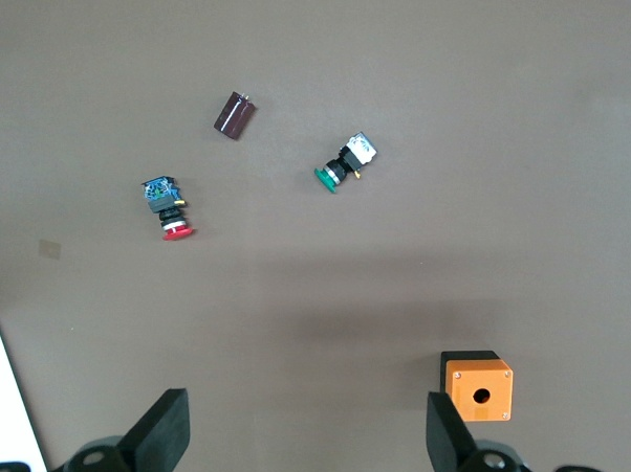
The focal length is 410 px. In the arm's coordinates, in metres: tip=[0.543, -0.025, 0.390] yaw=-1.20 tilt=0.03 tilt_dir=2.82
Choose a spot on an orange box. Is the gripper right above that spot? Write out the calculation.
Orange box: pixel (478, 384)
Where the gripper would land: (332, 257)
Error right in the picture ≈ 0.185 m
Error up in the picture ≈ -0.157 m
Picture right, in the arm's axes = (cos(yaw), sin(yaw)) = (cos(-1.20), sin(-1.20)) = (0.362, -0.932)
Picture up, in the arm's axes = (-sin(yaw), cos(yaw)) = (0.932, 0.362)
Move = error right · picture right + error up · picture up = 0.185 · (0.362, -0.932) + (-0.157) · (0.932, 0.362) = (-0.079, -0.229) m
Target = tip + move = (0.543, -0.025) + (-0.079, -0.229) = (0.464, -0.254) m
Length of the move = √((-0.079)² + (-0.229)²) = 0.242 m
Lined up (within 0.02 m)? 0.242 ≥ 0.02, so no
